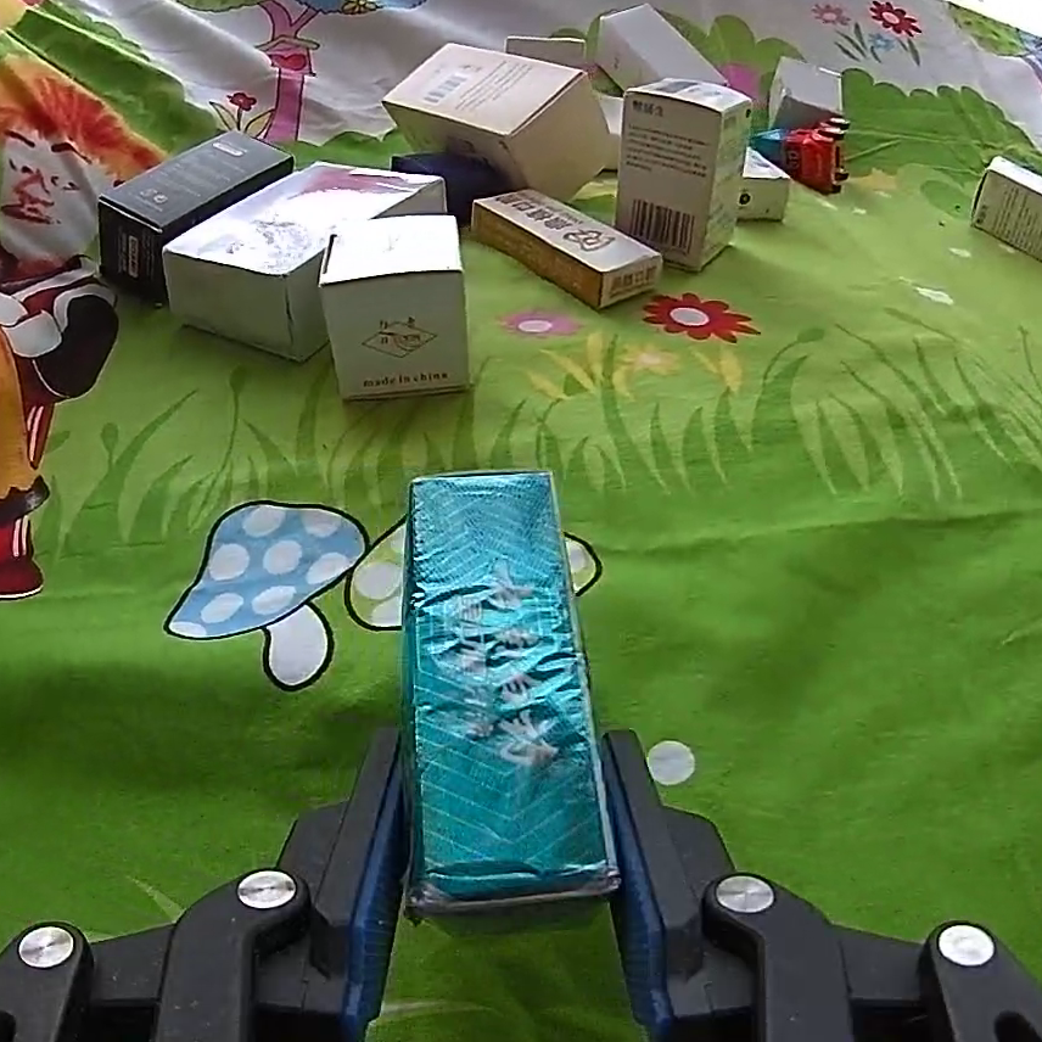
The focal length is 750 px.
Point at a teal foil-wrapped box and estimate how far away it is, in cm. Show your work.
Location: (502, 756)
Edge pixels: (404, 695), (589, 687)
Size in the image = √((589 - 404)² + (695 - 687)²) = 185 px
True size ≈ 2.6 cm
Depth = focal length × true size / size in the image = 750 × 2.6 / 185 = 10.5 cm
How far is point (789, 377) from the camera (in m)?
0.234
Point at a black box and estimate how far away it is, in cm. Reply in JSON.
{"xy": [205, 179], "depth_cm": 26.1}
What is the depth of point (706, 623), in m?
0.166
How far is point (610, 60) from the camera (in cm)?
38.6
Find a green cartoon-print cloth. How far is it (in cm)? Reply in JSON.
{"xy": [840, 465], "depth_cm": 20.4}
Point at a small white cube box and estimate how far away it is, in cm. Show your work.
Location: (393, 279)
Edge pixels: (322, 313), (464, 299)
Size in the image = √((464 - 322)² + (313 - 299)²) = 143 px
True size ≈ 4.0 cm
Depth = focal length × true size / size in the image = 750 × 4.0 / 143 = 21.0 cm
